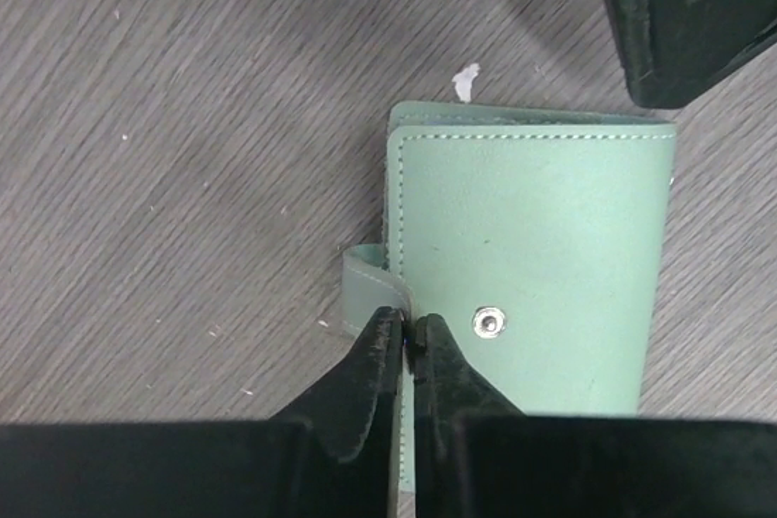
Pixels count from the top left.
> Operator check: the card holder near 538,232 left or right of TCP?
right
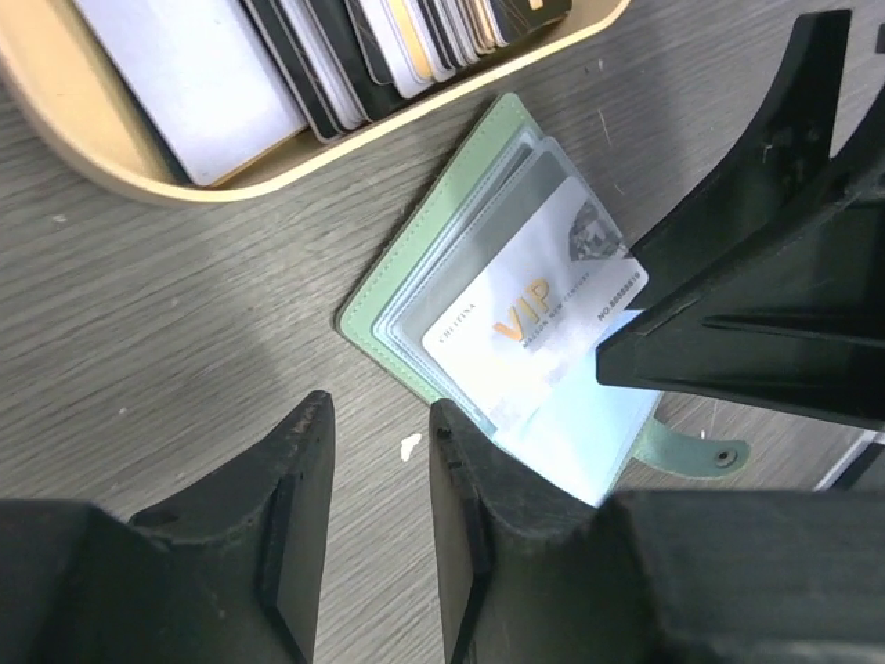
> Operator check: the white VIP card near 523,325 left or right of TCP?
right
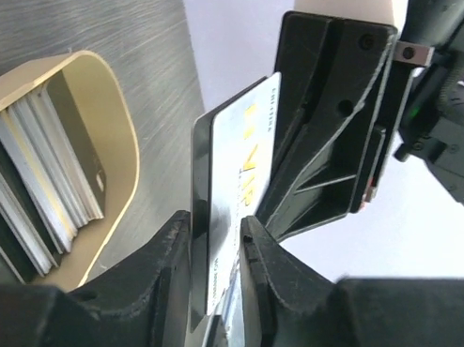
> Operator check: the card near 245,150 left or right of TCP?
right
